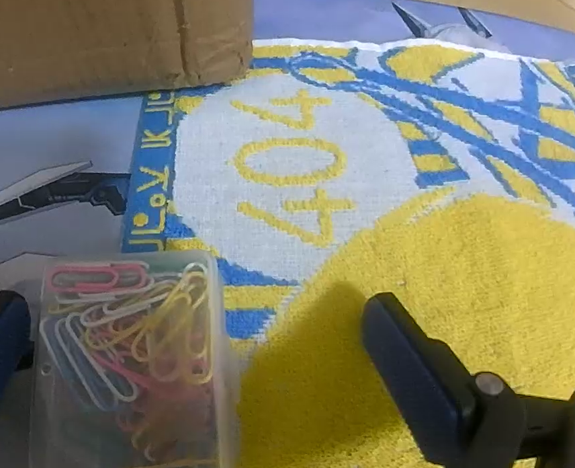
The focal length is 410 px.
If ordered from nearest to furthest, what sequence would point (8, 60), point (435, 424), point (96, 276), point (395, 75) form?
point (435, 424)
point (96, 276)
point (8, 60)
point (395, 75)

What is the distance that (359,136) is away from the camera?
158mm

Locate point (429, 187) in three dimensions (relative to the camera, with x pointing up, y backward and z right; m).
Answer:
(0.016, -0.150, 0.054)

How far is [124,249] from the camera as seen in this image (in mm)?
130

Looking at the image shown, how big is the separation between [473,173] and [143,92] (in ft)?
0.47

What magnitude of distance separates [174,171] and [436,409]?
11.6cm

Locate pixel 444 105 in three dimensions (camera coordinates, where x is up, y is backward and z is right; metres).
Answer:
(0.053, -0.170, 0.072)

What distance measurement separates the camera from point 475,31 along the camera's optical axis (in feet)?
0.67

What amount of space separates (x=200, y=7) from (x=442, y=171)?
0.11m

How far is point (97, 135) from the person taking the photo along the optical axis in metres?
0.15

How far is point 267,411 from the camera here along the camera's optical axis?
0.11 m

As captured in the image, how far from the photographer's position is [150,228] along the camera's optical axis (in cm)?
13.5

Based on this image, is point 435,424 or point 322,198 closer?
point 435,424

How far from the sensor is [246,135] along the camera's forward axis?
0.15 metres

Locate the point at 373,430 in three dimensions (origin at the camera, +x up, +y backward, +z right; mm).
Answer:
(-57, -111, 27)

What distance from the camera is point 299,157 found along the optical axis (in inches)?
5.98

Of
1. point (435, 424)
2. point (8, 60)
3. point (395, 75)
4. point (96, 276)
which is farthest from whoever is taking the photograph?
point (395, 75)

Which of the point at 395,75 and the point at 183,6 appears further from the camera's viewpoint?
the point at 395,75

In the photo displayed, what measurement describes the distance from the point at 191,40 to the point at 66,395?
120mm

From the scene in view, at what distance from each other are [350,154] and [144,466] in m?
0.12

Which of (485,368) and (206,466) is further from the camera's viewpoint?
(485,368)

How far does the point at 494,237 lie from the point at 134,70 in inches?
5.87

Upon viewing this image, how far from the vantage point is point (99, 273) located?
0.10 m
